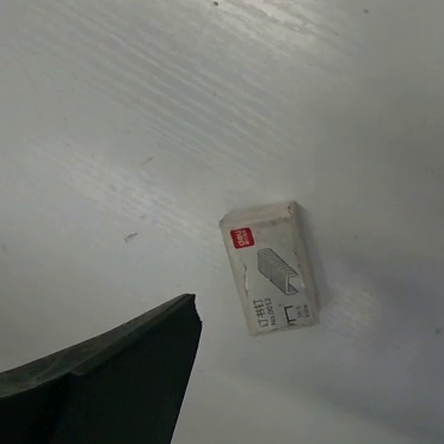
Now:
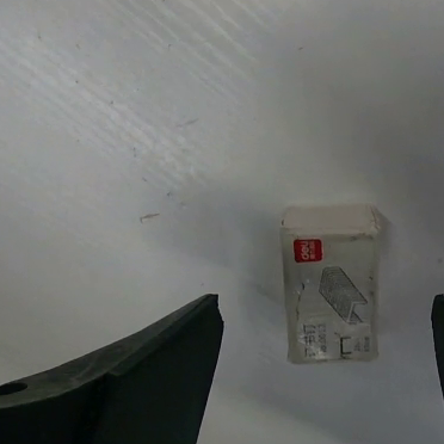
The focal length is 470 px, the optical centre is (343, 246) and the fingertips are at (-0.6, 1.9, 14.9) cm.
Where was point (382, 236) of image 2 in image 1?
[298, 220]
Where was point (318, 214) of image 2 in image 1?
[250, 211]
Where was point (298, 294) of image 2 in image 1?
[244, 275]
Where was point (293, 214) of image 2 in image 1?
[232, 214]
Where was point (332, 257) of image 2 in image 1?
[262, 240]
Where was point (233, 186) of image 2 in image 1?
[187, 202]
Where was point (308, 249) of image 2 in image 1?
[242, 237]
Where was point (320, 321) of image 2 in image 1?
[265, 296]
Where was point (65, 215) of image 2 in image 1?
[70, 245]
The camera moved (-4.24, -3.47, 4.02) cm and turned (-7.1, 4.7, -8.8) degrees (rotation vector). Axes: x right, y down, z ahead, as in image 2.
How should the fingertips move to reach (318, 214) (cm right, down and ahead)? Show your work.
Match in image 1: (250, 211)
Lens distortion: small
With the camera's turn undone = (250, 211) rotated by (7.1, -4.7, 8.8) degrees = (218, 133)
Disparity in x = 218 - 318 = -100 px
Pixels from centre = 218 - 343 = -125 px
Depth = (focal length * move right - pixels from centre * move ahead) / disparity = (470 * (-4.24) - (-125) * 4.02) / (-100) = (-1992.8 - (-502.5)) / (-100) = -1490.3 / (-100) = 14.9 cm
Right of the camera = (x - centre x) * depth / focal length = (318 - 343) * 14.9 / 470 = -0.8 cm
Down from the camera = (y - centre y) * depth / focal length = (214 - 246) * 14.9 / 470 = -1.0 cm
Offset = (right, down, depth) - fingertips = (-0.8, -1.0, 14.9) - (-0.6, 1.9, 14.9) = (-0.2, -2.9, 0.0) cm
Would the fingertips close on that exact spot? no
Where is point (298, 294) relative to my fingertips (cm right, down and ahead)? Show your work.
Match in image 1: (244, 275)
Lens distortion: small
With the camera's turn undone = (244, 275) rotated by (7.1, -4.7, 8.8) degrees = (204, 198)
Disparity in y = 198 - 294 = -96 px
Pixels from centre = 198 - 246 = -48 px
Depth = (focal length * move down - pixels from centre * move ahead) / disparity = (470 * (-3.47) - (-48) * 4.02) / (-96) = (-1630.9 - (-192.96)) / (-96) = -1437.94 / (-96) = 15.0 cm
Right of the camera = (x - centre x) * depth / focal length = (298 - 343) * 15.0 / 470 = -1.4 cm
Down from the camera = (y - centre y) * depth / focal length = (294 - 246) * 15.0 / 470 = 1.5 cm
Offset = (right, down, depth) - fingertips = (-1.4, 1.5, 15.0) - (-0.6, 1.9, 14.9) = (-0.8, -0.4, 0.1) cm
Would the fingertips close on that exact spot? yes
